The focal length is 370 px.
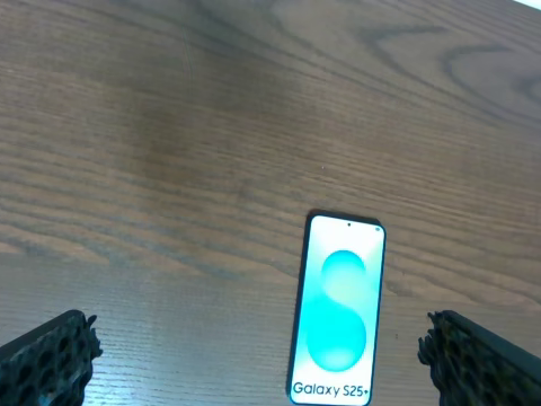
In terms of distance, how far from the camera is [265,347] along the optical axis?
29.9 cm

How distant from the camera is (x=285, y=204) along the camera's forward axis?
32.0 cm

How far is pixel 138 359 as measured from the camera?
0.885ft

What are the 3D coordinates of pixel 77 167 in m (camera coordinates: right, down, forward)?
(-0.148, -0.027, 0.274)

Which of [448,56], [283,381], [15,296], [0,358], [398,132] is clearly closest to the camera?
[0,358]

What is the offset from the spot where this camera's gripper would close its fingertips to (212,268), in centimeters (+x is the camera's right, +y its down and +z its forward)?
(-4.2, 1.9, 19.9)

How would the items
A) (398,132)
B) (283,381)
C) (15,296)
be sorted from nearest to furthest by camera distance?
(15,296) < (283,381) < (398,132)

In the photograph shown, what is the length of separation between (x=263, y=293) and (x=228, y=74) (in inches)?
7.49

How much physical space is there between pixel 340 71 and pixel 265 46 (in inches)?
3.01

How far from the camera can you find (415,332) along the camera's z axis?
341mm

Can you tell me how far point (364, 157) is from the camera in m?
0.349

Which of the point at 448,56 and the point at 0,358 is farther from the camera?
the point at 448,56

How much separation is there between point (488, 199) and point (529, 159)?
0.076m

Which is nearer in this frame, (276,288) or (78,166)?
(78,166)

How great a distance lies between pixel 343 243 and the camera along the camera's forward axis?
1.052 ft

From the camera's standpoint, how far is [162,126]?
29.7cm

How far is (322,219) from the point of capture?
319 millimetres

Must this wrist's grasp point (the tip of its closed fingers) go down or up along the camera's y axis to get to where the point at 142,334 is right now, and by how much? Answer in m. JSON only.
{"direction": "down", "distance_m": 0.066}

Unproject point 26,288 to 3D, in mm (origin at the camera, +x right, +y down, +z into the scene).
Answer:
(-175, 61, 254)

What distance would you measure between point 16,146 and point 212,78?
0.530 feet

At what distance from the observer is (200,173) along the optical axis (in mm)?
301

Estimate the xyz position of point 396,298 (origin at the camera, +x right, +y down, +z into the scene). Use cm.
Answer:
(11.5, 8.7, 34.0)

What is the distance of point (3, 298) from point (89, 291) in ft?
0.185

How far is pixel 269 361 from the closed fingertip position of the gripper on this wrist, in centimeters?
22.5

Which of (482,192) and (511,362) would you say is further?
(482,192)

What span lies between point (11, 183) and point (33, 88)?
74 mm

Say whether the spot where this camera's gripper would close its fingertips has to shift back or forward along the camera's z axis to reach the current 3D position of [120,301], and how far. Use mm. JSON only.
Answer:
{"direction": "forward", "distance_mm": 176}
